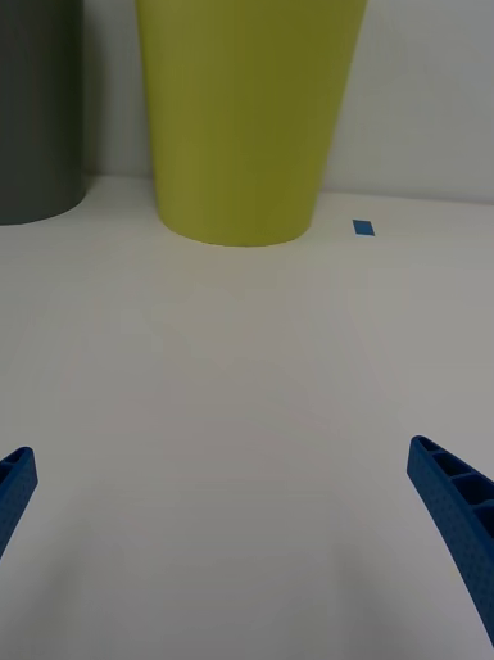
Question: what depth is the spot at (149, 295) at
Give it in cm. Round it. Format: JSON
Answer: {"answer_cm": 37}

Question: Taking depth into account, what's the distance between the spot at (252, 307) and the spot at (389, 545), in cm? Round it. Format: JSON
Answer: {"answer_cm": 19}

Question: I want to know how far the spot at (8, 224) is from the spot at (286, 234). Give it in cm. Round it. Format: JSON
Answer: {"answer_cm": 26}

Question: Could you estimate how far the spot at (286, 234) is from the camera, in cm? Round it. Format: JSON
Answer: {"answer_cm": 47}

